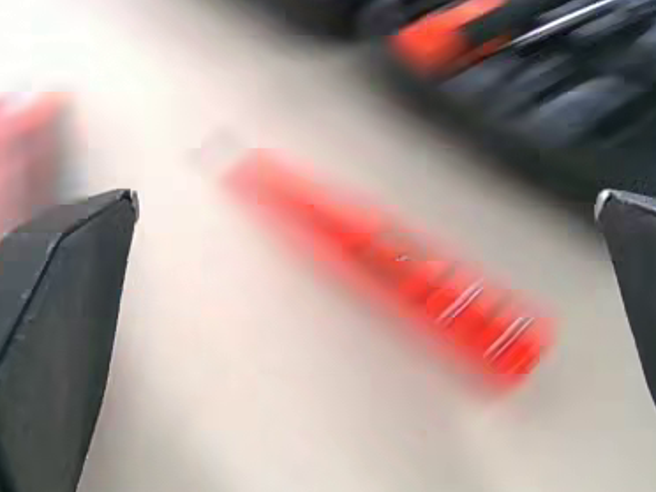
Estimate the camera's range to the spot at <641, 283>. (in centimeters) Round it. The camera sees the spot at <641, 283> at a depth of 9 cm.
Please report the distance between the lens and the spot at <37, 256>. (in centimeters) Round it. Along the camera's viewing axis, the spot at <37, 256> is 7 cm out.
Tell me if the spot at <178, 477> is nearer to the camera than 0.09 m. No
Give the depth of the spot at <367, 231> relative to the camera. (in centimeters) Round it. The range from the camera to the spot at <367, 231> is 19 cm.
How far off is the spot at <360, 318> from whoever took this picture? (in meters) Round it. From where the picture was taken, the spot at <360, 318> is about 0.18 m away.
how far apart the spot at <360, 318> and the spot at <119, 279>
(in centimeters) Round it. A straight line from the spot at <360, 318> to the spot at <119, 279> would be 9 cm long.
